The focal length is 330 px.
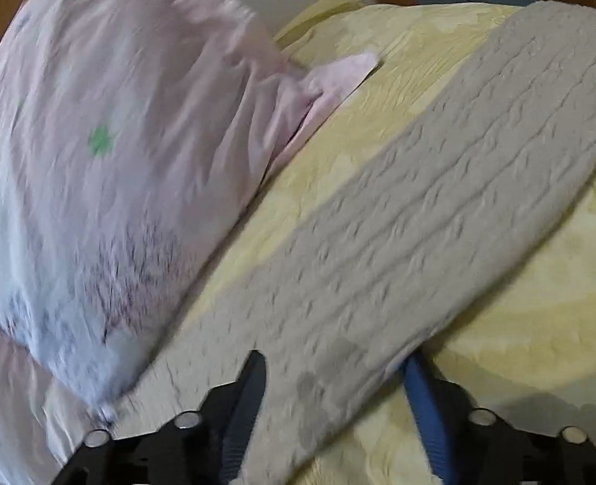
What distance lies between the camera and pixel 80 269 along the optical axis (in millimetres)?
235

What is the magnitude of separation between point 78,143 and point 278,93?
0.171 metres

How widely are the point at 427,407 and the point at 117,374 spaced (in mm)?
319

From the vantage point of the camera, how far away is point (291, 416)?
0.139 meters

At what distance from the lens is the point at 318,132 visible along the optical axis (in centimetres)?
23.7

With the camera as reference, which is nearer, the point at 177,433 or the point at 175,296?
the point at 177,433

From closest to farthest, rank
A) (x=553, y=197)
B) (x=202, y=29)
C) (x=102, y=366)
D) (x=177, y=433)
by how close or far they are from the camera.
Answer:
(x=177, y=433)
(x=553, y=197)
(x=202, y=29)
(x=102, y=366)

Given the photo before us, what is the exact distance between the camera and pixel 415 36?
0.676 ft

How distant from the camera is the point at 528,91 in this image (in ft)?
0.383

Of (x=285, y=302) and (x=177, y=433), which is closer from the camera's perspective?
(x=177, y=433)

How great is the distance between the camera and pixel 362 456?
11.2 cm

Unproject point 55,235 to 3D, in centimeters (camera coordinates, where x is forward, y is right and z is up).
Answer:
(22.1, -20.8, 1.1)

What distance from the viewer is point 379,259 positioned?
0.144m

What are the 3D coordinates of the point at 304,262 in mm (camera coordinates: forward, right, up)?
(180, 3, -11)

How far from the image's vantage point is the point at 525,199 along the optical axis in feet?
0.340

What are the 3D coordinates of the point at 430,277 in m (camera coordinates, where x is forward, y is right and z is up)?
(0.122, 0.053, -0.013)

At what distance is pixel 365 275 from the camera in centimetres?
14.6

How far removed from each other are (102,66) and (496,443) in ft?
1.025

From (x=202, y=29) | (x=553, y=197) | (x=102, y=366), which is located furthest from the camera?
(x=102, y=366)

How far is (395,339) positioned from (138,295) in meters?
0.224

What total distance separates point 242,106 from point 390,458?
25.4 centimetres

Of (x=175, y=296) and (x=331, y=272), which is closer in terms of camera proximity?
(x=331, y=272)

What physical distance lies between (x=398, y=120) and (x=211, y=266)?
0.612ft
